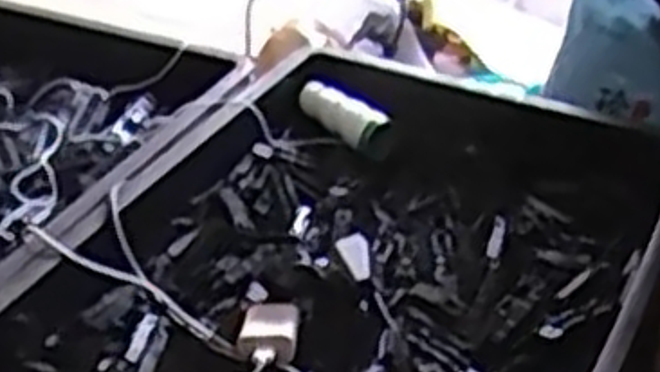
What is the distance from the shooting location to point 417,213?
3.398ft

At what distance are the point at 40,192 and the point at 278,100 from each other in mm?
253

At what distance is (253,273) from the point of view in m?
0.948

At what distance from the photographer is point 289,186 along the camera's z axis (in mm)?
1064

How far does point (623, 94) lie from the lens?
3.772 ft

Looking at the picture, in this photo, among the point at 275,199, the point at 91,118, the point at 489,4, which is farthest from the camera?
the point at 489,4

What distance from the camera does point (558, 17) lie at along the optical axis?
1475 millimetres

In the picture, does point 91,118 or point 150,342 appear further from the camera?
point 91,118

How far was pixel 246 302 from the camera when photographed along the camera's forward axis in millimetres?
933

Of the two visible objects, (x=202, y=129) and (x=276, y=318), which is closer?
(x=276, y=318)

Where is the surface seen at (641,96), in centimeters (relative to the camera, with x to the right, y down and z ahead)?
(31.1, -8.9, 116.1)

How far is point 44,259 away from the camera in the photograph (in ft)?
2.979

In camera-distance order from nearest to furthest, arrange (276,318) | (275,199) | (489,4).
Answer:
(276,318) → (275,199) → (489,4)

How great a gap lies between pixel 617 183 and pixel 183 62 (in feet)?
1.417

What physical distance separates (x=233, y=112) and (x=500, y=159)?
0.246 m

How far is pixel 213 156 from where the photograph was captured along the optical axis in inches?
42.41

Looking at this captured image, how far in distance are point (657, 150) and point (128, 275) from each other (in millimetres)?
465

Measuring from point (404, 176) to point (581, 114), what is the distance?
176mm

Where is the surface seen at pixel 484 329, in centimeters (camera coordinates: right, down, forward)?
(11.7, 10.9, 90.3)

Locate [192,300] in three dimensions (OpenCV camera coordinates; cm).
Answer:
(-10.4, 8.7, 93.2)

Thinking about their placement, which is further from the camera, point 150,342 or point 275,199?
point 275,199

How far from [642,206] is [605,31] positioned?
221mm

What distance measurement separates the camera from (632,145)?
1042 millimetres
